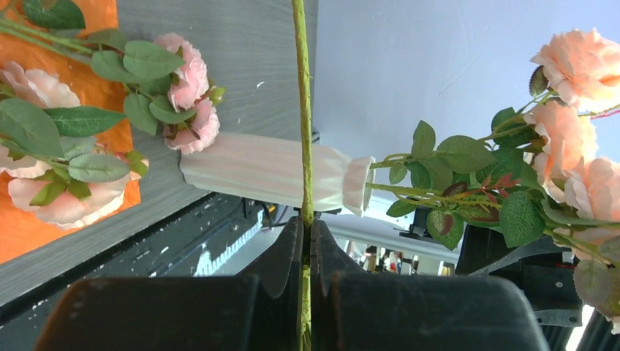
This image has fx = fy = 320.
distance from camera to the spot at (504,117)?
32.2 cm.
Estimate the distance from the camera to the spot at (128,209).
34.5 cm.
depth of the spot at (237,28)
47.8 cm.
